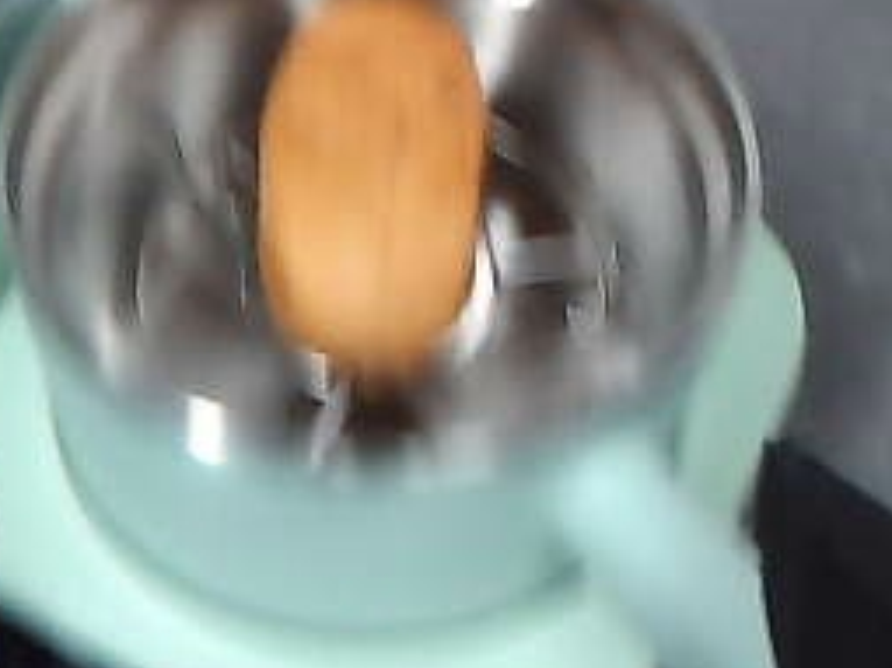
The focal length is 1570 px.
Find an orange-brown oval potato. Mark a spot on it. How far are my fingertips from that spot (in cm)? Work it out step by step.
Where the fingertips would meet: pixel (379, 502), depth ≈ 12.3 cm
Orange-brown oval potato: pixel (376, 120), depth ≈ 33.1 cm
Ahead = object depth − fingertip depth = 33.1 − 12.3 = 20.8 cm
Right of the fingertips ≈ 0.1 cm
Down from the fingertips ≈ -3.0 cm
Distance = √(ahead² + right² + down²) = √(20.8² + 0.1² + (-3.0)²) = 21.0 cm
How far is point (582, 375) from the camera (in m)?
0.292
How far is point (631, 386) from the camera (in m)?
0.288
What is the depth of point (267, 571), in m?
0.319
